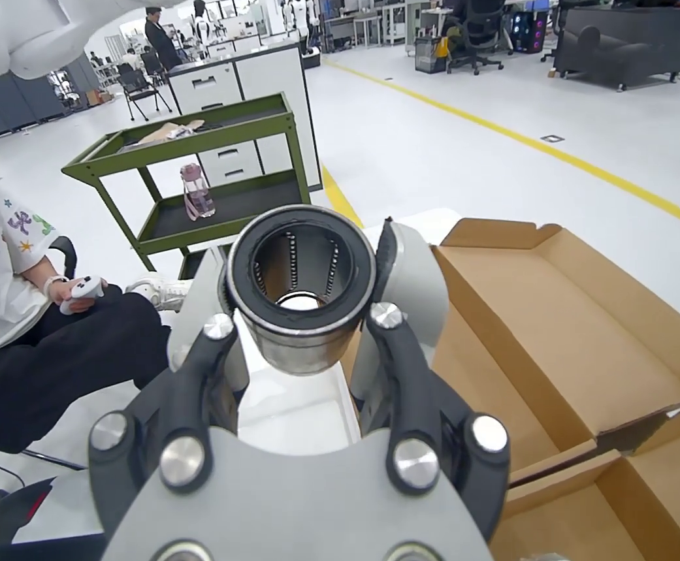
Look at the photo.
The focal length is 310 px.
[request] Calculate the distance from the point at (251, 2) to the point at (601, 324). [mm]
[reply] Around 6242 mm, point to point.
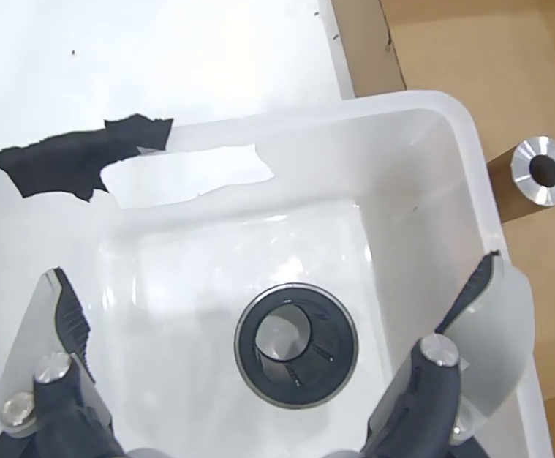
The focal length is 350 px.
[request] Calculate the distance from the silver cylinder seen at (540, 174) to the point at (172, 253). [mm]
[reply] Around 214 mm, point to point.
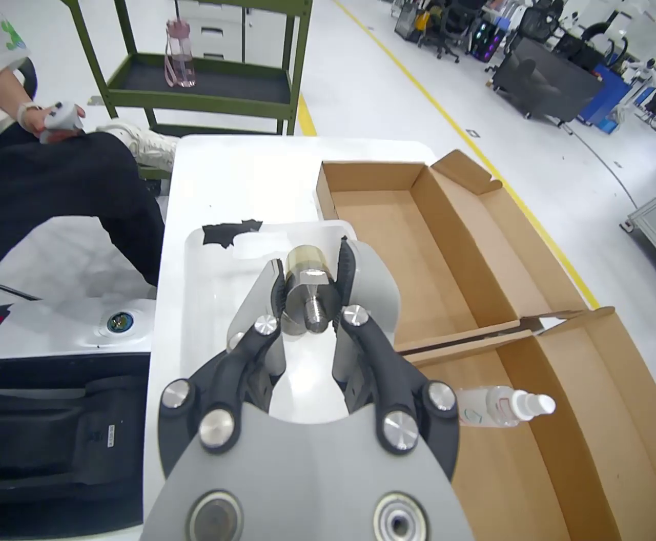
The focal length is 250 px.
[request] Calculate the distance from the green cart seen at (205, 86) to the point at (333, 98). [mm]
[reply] Around 1265 mm, point to point.
